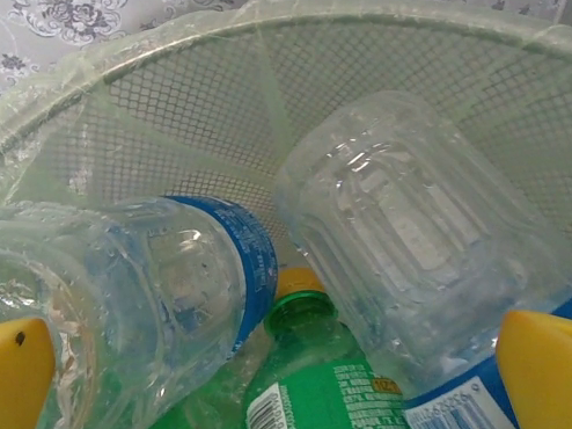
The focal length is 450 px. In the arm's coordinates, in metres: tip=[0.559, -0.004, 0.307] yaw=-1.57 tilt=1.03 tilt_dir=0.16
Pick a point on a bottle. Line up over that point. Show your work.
Bottle: pixel (313, 392)
Spot straight below the gripper: (322, 374)
Offset right in the image ≈ -0.003 m
Offset up in the image ≈ -0.005 m
Image right, in the arm's axes = (cos(yaw), sin(yaw)) = (cos(-1.57), sin(-1.57)) = (0.001, -1.000)
Image up, in the arm's axes = (-sin(yaw), cos(yaw)) = (1.000, 0.001)
Move = offset right × image right + offset up × image up = -0.003 × (0.001, -1.000) + (-0.005) × (1.000, 0.001) = (-0.005, 0.003) m
Target = tip + move = (0.559, -0.004) + (-0.005, 0.003) = (0.554, -0.001) m
Distance to move = √((-0.005)² + 0.003²) = 0.006 m
Lined up before moving (within 0.02 m)? 0.006 < 0.02, so yes
